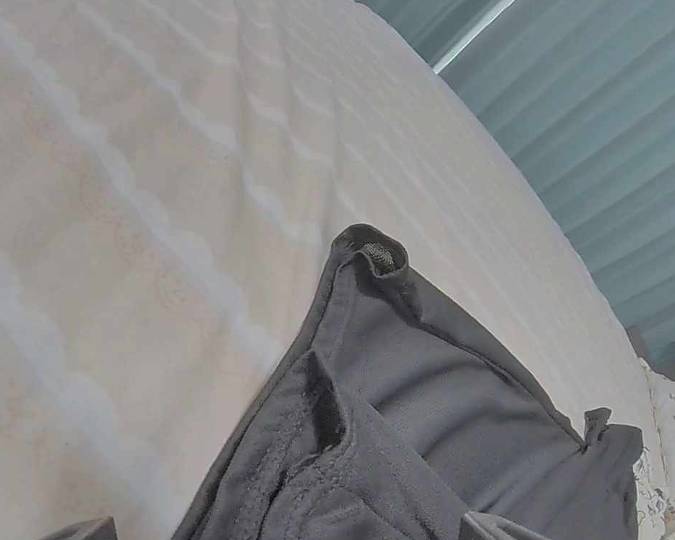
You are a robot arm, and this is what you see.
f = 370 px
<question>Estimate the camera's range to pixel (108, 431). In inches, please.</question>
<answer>4.0</answer>
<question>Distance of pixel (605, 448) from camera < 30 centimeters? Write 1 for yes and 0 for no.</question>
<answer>0</answer>
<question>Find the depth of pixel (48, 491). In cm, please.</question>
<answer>7.9</answer>
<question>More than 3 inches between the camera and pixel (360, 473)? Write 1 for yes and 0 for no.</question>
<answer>1</answer>
